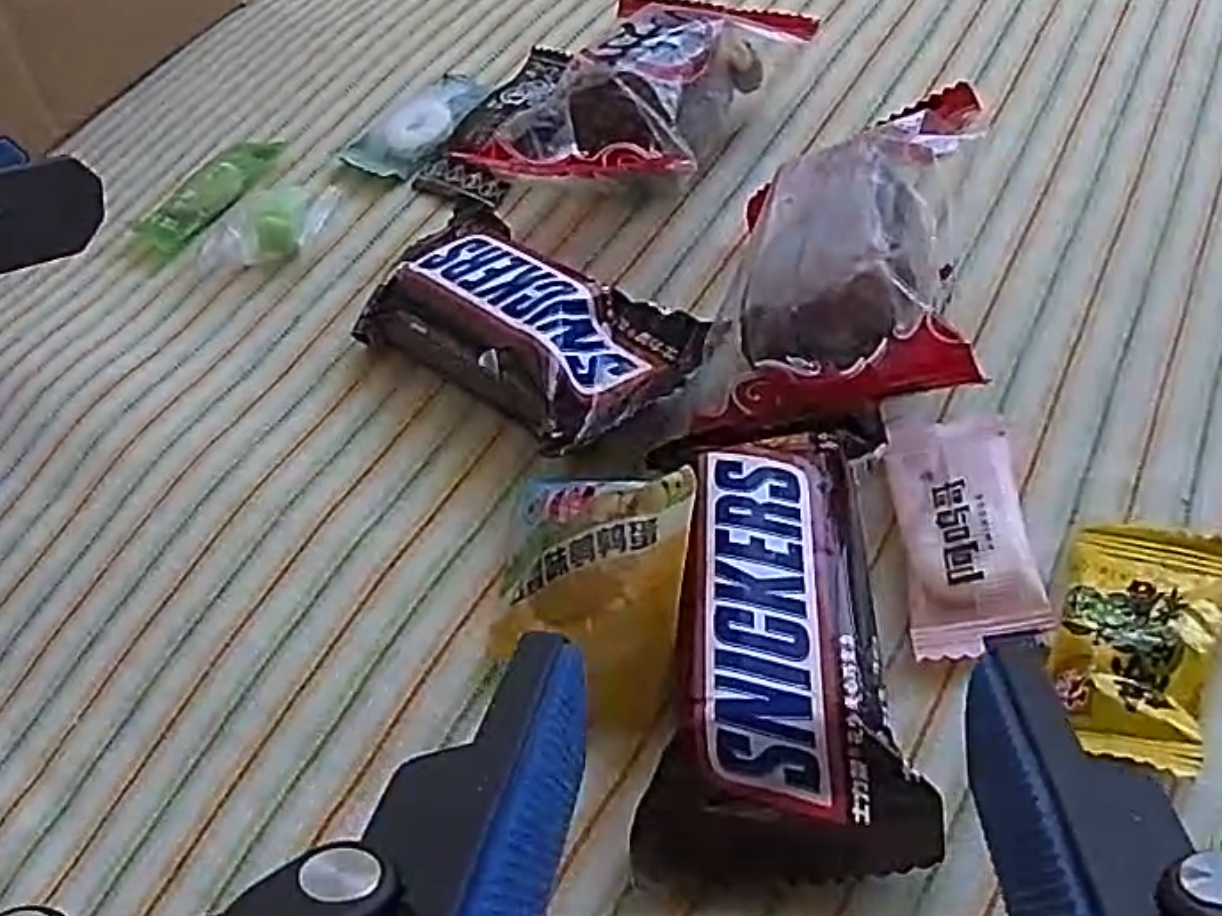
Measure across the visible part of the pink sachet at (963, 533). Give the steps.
Physical span ≈ 2.0 cm
Edge pixels: (904, 542), (1024, 524)
Span in pixels = √((1024 - 904)² + (542 - 524)²) = 121 px
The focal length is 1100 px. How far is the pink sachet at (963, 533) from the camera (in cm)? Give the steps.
Distance = focal length · physical span / span in pixels = 1100 · 2.0 / 121 = 18.2 cm
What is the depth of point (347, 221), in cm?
25.6
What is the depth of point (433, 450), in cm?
20.3
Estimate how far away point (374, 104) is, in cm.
29.1
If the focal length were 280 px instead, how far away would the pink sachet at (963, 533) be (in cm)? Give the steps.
Distance = focal length · physical span / span in pixels = 280 · 2.0 / 121 = 4.6 cm
